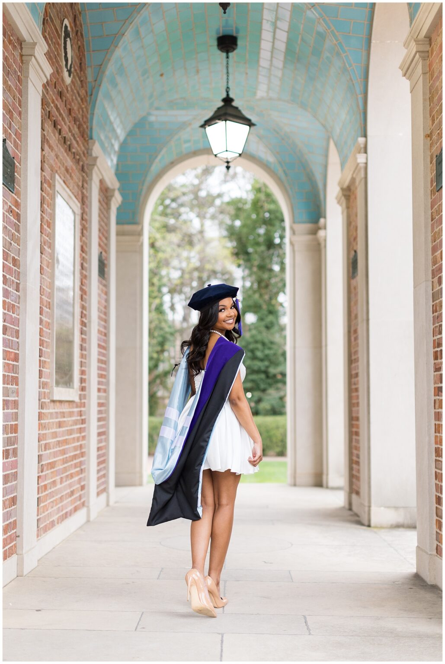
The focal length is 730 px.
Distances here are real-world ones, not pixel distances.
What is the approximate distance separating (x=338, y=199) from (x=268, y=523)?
156 inches

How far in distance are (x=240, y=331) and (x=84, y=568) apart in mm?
2193

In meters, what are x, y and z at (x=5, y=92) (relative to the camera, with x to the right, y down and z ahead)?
(-1.41, -1.56, 4.77)

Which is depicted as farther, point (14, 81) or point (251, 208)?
point (251, 208)

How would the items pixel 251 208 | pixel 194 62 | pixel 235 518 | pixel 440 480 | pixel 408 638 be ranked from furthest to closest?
pixel 251 208, pixel 194 62, pixel 235 518, pixel 440 480, pixel 408 638

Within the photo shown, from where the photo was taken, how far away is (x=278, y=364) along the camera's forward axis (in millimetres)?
24812

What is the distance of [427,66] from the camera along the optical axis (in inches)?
203

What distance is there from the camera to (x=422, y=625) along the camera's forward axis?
152 inches

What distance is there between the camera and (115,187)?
30.3 ft

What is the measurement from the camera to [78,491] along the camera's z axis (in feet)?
23.8

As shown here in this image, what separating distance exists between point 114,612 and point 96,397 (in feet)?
13.8

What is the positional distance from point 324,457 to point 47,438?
245 inches

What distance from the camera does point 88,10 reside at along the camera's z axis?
24.3 feet

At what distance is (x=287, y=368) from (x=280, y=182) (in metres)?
3.00

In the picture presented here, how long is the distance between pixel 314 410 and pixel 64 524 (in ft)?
19.0

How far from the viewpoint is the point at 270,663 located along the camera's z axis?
3170mm

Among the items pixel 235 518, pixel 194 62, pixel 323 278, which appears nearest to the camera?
pixel 235 518

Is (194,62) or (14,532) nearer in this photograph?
(14,532)

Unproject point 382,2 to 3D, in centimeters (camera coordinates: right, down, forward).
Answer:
(152, -313, 698)

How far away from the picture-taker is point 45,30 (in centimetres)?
584

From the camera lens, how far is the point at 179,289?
2650 centimetres

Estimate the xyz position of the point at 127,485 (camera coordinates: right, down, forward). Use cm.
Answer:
(-146, 236, 1127)

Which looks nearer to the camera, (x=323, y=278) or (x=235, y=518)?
(x=235, y=518)
